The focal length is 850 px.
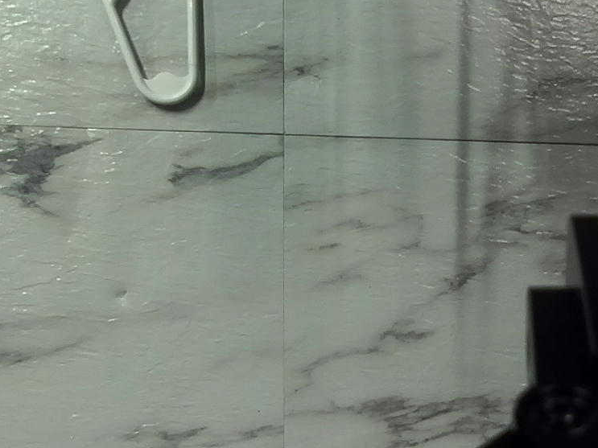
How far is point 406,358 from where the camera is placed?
0.569 meters

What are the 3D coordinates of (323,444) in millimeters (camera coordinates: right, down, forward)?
(16, 146, 570)

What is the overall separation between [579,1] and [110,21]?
0.995ft

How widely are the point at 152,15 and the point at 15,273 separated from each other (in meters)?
0.179

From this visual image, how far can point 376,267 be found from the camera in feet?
1.868

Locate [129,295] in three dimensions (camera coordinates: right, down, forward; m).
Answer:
(-0.102, 0.046, 0.571)

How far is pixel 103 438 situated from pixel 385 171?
245 millimetres

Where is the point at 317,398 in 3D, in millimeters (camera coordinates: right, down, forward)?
(13, 115, 570)

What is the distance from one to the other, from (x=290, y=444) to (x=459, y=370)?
12.1 cm

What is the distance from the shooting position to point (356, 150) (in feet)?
1.867

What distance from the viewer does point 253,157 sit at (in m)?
0.569

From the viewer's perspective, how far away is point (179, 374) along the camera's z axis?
0.571m

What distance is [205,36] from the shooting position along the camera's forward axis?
569 mm

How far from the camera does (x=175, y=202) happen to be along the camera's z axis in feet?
1.870

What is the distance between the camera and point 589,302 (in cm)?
11.1

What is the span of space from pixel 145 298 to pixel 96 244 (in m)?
0.045

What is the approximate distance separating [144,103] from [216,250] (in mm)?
101

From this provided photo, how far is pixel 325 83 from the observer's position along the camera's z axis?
1.866ft
